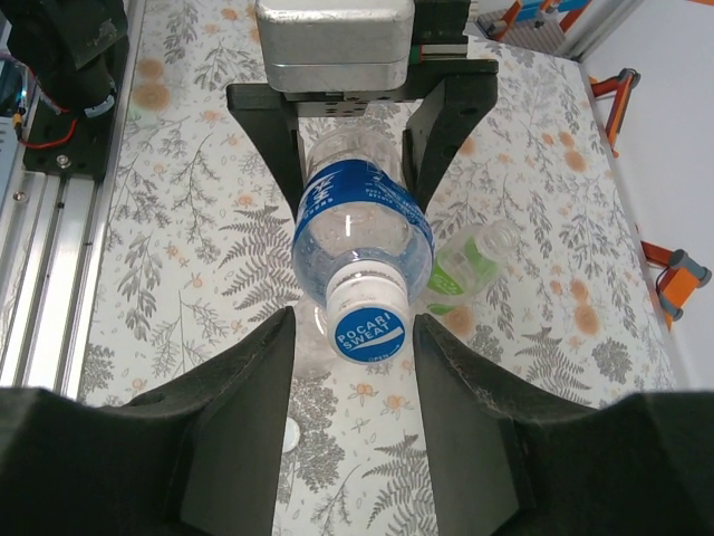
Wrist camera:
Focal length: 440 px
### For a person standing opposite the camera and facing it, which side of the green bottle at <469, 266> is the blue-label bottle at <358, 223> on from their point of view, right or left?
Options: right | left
right

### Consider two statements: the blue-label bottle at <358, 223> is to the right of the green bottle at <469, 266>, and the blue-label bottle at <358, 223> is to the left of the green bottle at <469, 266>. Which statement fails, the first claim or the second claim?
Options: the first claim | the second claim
the first claim

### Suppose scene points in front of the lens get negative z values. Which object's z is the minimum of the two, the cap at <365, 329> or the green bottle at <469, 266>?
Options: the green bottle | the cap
the green bottle

